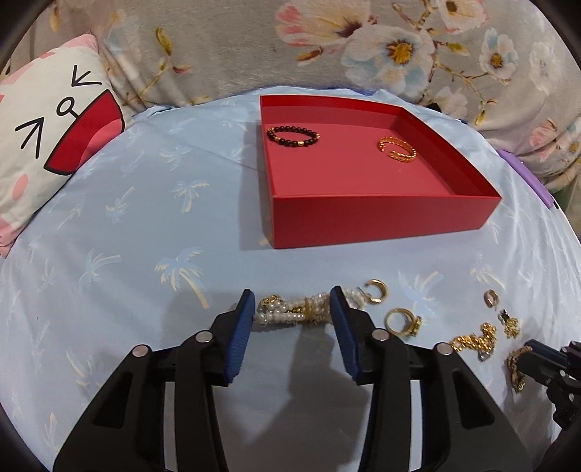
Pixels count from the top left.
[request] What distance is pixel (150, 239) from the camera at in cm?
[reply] 15.9
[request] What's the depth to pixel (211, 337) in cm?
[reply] 7.3
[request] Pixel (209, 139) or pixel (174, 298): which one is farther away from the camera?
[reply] pixel (209, 139)
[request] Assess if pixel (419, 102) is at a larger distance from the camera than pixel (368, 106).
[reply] yes
